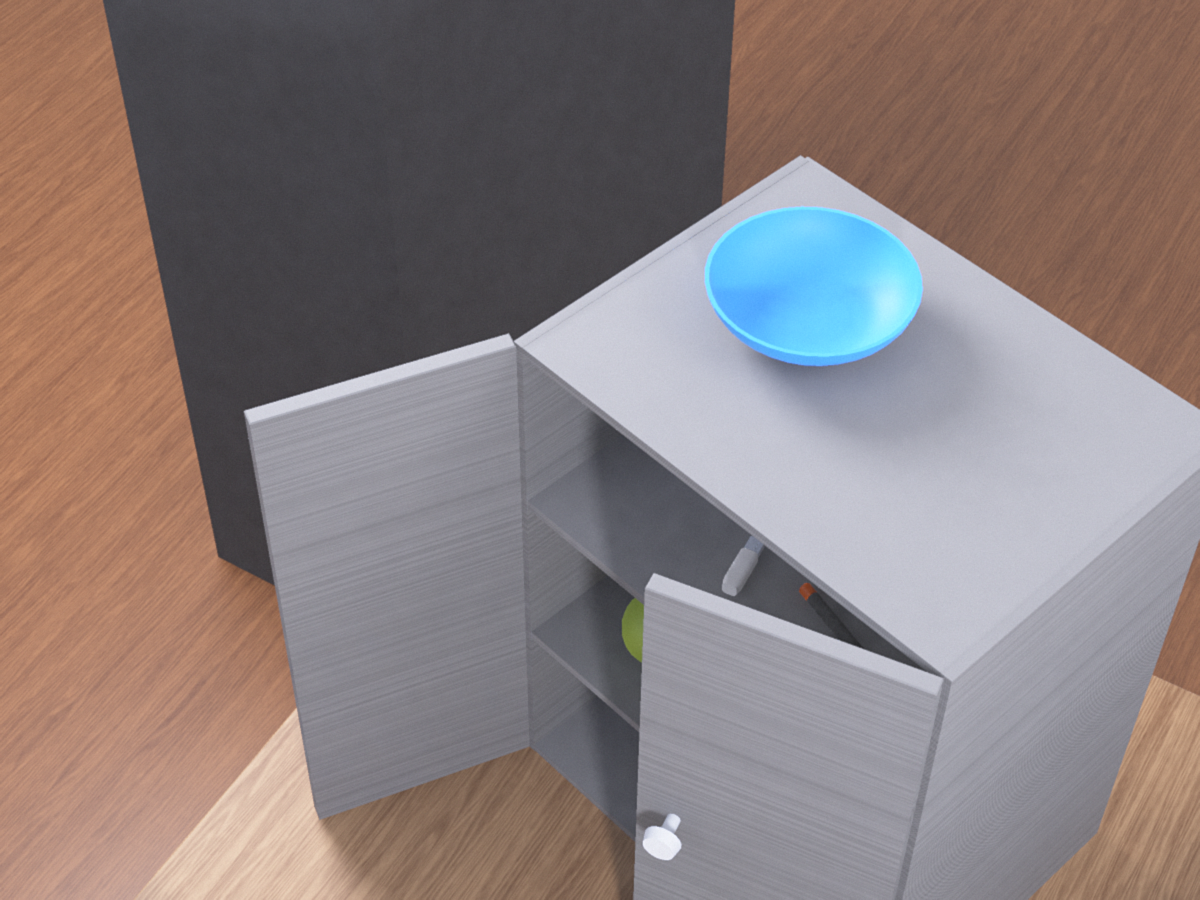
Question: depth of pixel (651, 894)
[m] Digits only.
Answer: 1.57

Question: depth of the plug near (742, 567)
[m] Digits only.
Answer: 1.50

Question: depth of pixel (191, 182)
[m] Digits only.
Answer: 2.46

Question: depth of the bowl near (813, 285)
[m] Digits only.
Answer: 1.48

